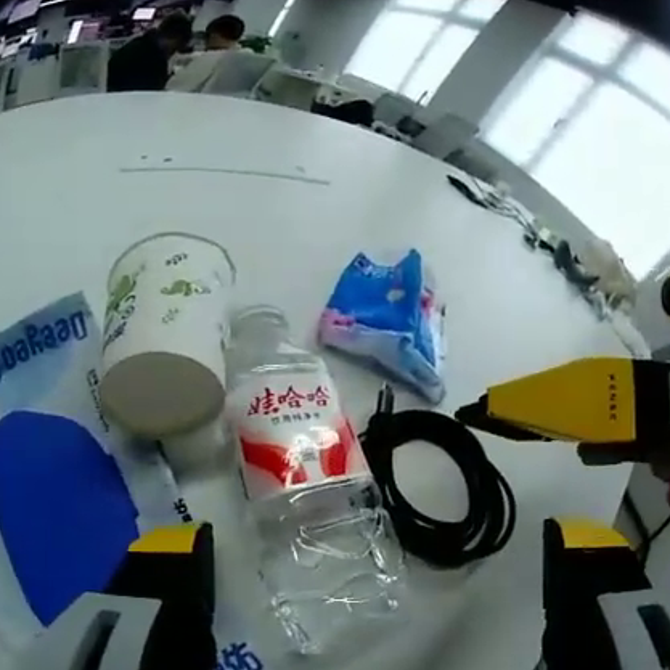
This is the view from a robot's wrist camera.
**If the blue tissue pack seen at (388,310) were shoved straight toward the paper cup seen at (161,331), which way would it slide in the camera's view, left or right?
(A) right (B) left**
B

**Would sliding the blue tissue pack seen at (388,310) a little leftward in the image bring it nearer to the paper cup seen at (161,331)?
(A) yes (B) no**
A

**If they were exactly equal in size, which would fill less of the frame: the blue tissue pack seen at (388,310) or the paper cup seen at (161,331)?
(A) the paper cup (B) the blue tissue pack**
B

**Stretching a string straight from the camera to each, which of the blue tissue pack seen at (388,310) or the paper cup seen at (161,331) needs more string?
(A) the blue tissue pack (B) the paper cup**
A

